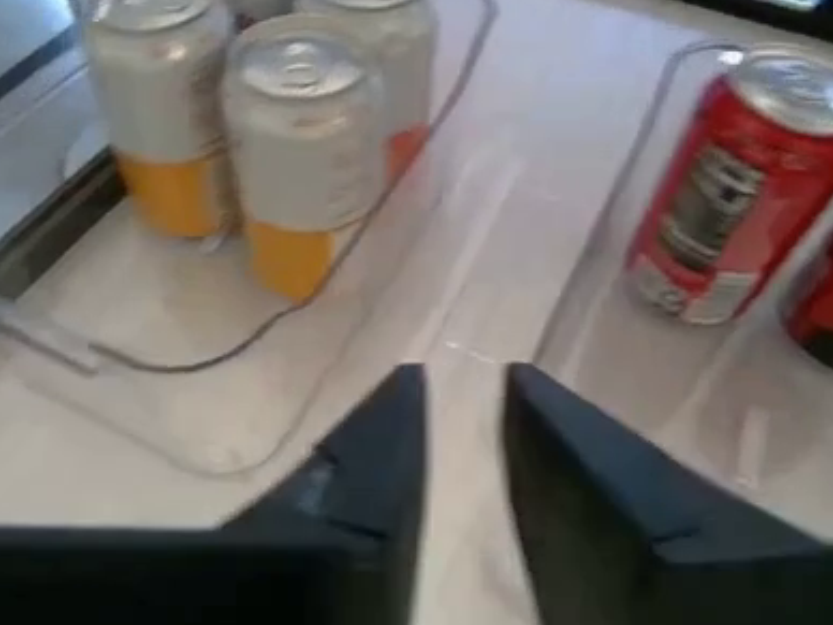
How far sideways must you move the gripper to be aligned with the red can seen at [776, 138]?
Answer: right by 135 millimeters
